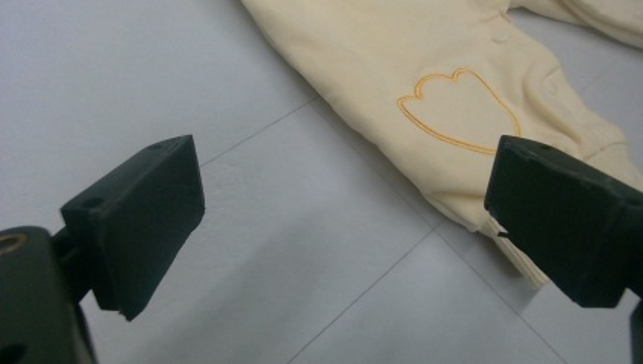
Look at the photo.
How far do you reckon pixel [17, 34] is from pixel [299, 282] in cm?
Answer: 21.6 centimetres.
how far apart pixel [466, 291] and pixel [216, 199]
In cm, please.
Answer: 11.8 centimetres.
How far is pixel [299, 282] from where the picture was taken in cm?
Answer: 13.7 centimetres.
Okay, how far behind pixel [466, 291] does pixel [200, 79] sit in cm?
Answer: 4.4 centimetres.
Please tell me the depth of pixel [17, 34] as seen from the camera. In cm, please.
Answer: 18.9 centimetres.
